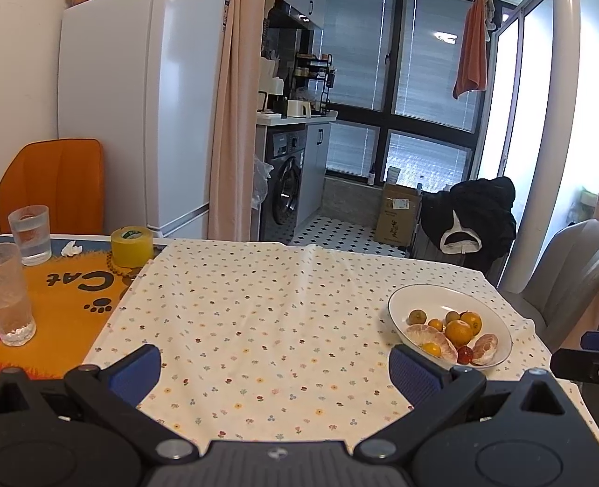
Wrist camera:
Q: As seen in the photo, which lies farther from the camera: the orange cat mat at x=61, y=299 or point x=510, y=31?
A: Point x=510, y=31
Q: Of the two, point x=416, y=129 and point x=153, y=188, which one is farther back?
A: Point x=416, y=129
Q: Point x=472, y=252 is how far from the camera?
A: Approximately 1.30m
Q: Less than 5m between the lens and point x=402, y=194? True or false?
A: True
